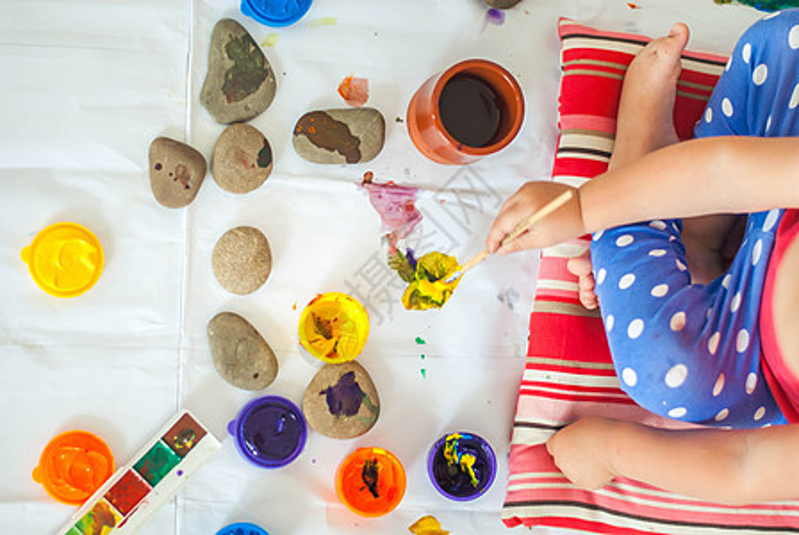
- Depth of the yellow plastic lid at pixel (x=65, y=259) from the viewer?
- It's 31.4 inches away.
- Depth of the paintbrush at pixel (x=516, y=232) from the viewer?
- It's 29.8 inches away.
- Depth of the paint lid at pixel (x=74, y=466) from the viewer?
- It's 31.2 inches away.
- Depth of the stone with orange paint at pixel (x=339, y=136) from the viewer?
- It's 32.7 inches away.
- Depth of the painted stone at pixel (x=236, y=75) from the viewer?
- It's 32.3 inches away.
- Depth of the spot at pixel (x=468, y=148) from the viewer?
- It's 31.9 inches away.
